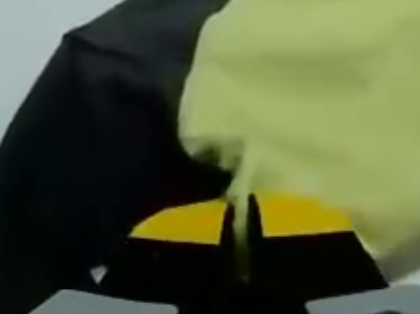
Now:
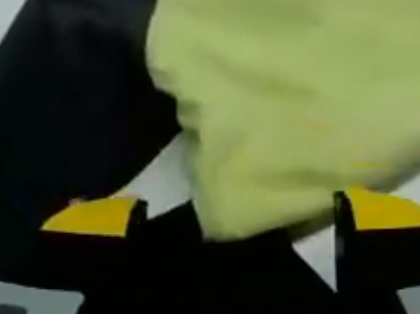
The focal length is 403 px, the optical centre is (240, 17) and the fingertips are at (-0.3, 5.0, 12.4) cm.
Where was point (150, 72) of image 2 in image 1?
[183, 137]
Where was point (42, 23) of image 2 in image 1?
[72, 73]
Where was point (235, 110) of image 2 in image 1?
[272, 182]
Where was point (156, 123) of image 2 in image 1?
[187, 190]
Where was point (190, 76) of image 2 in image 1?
[225, 139]
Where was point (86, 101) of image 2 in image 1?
[115, 162]
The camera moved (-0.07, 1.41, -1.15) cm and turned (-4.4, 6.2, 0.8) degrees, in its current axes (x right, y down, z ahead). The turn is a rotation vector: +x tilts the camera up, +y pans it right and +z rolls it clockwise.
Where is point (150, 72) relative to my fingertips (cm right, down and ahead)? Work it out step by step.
In image 1: (183, 137)
Lens distortion: too large to triangulate
Depth ≈ 18.7 cm
Right of the camera ≈ -4.3 cm
Down from the camera ≈ 2.7 cm
From the fingertips = (right, down, depth) - fingertips = (-4.3, 2.7, 18.7) - (-0.3, 5.0, 12.4) = (-4.0, -2.3, 6.3) cm
Between the fingers? no
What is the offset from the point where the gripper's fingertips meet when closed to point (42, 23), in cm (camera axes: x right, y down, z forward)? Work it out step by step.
In image 1: (72, 73)
Lens distortion: too large to triangulate
Depth ≈ 20.7 cm
Right of the camera ≈ -11.1 cm
Down from the camera ≈ 0.4 cm
From the fingertips = (right, down, depth) - fingertips = (-11.1, 0.4, 20.7) - (-0.3, 5.0, 12.4) = (-10.8, -4.6, 8.3) cm
Between the fingers? no
